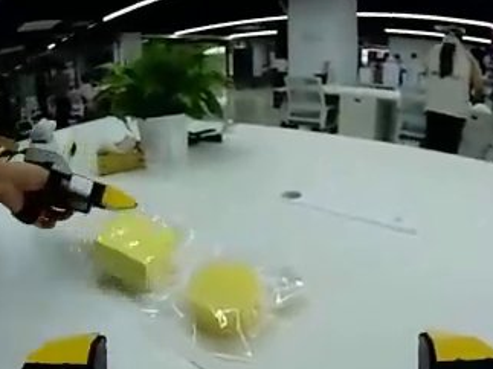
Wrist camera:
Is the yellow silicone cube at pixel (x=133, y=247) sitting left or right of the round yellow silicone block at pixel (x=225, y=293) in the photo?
left

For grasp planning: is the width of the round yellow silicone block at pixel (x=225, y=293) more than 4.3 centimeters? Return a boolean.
true

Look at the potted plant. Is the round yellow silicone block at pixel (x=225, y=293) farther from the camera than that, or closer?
closer

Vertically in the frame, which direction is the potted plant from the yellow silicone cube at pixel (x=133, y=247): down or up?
up

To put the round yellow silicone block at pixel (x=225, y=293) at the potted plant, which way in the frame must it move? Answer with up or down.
up

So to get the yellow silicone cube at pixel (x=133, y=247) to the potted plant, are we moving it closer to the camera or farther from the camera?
farther

